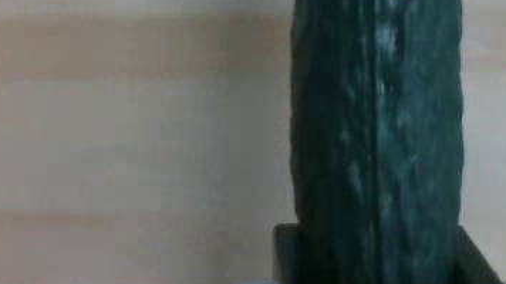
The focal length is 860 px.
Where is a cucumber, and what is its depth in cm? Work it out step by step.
Pixel: (380, 104)
Edges: (292, 88), (461, 90)
Size in the image = √((461 - 292)² + (90 - 88)²) = 169 px
Physical size ≈ 3.1 cm
Distance from the camera = focal length × physical size / size in the image = 860 × 3.1 / 169 = 15.8 cm
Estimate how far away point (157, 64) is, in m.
0.300
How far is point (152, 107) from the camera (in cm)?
29.6
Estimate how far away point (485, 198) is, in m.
0.276
